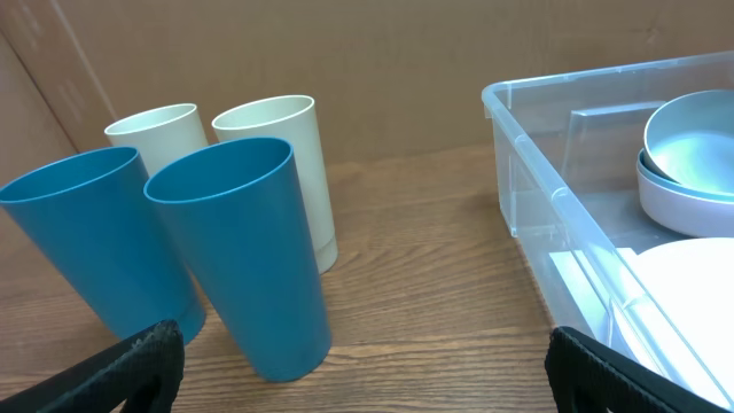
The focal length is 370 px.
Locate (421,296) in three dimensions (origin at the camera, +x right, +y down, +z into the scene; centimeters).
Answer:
(4.8, 7.9, 33.4)

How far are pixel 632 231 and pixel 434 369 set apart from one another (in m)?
0.246

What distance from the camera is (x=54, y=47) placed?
1.818 ft

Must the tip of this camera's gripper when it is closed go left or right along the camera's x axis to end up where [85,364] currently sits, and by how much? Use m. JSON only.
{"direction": "left", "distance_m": 0.052}

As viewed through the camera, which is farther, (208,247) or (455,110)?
(455,110)

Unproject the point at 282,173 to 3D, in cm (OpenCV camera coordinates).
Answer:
(-4.8, -1.9, 21.1)

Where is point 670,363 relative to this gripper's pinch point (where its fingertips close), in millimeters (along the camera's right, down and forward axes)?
(97, 16, 22)

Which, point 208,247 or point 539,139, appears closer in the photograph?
point 208,247

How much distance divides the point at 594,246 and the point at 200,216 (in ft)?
0.632

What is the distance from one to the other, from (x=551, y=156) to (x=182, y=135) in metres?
0.382

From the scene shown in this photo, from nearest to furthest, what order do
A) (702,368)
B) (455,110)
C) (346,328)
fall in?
(702,368) < (346,328) < (455,110)

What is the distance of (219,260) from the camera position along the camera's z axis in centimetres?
21.1

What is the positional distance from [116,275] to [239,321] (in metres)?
0.106

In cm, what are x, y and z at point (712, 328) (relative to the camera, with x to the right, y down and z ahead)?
(22.7, 7.9, 24.3)

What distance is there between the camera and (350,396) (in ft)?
0.859

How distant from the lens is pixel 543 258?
0.930 ft

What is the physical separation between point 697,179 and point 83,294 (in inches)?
21.12

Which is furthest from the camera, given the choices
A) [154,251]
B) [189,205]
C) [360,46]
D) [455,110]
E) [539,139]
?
[455,110]

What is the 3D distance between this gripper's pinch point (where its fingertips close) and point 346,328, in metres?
0.232

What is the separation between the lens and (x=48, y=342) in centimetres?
36.3

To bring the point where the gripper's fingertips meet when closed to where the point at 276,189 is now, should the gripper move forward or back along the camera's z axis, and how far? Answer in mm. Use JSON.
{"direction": "forward", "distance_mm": 114}

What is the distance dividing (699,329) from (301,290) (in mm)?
265

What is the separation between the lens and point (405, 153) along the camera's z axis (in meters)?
0.619

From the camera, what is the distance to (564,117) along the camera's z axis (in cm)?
38.3

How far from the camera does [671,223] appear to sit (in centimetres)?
31.9

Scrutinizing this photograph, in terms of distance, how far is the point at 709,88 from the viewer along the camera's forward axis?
0.370 m
